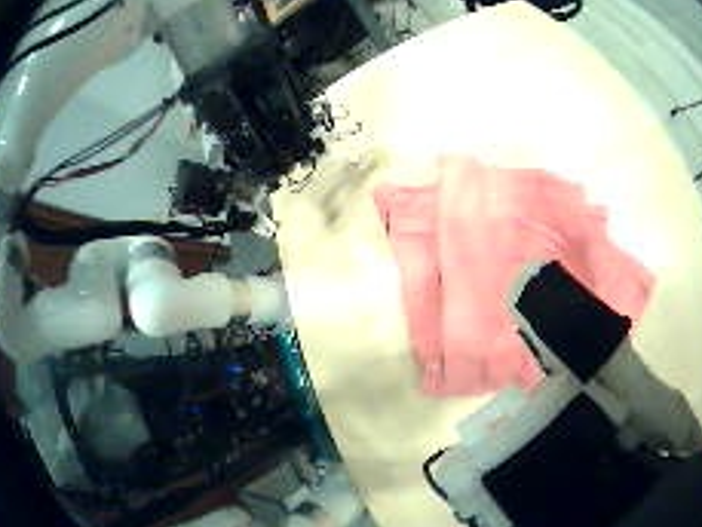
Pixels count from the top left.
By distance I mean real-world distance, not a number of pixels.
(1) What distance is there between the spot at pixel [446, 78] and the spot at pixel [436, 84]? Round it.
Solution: 2 centimetres
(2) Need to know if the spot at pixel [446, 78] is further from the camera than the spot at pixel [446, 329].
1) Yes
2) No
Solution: 1) Yes
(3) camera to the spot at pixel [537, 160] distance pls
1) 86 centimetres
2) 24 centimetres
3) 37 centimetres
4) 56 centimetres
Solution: 2) 24 centimetres
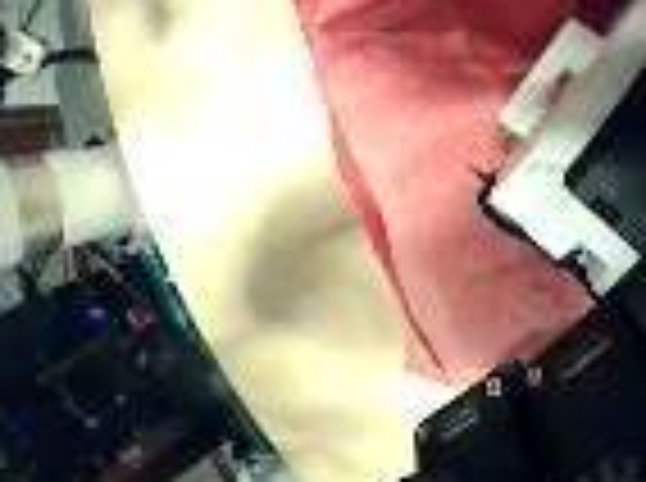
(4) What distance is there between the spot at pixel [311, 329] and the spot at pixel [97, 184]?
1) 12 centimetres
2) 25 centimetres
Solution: 2) 25 centimetres
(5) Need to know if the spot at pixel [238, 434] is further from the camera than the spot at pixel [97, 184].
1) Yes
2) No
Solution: 1) Yes
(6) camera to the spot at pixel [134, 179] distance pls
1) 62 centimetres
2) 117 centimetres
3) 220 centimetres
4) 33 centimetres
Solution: 4) 33 centimetres
